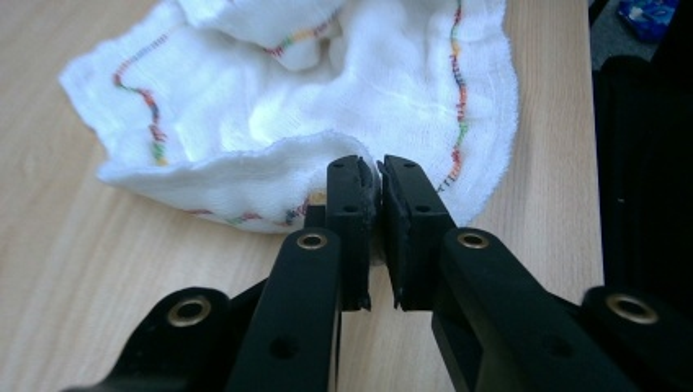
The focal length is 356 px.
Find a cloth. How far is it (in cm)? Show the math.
Position in the image: (313, 98)
Edge pixels: (80, 116), (517, 116)
Span in the image = 517 − 80 = 437 px
Real span ≈ 23.2 cm
Distance = focal length × real span / span in the image = 356 × 23.2 / 437 = 18.9 cm
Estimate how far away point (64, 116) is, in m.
0.203
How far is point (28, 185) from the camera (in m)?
0.182
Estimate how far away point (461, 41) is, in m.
0.182
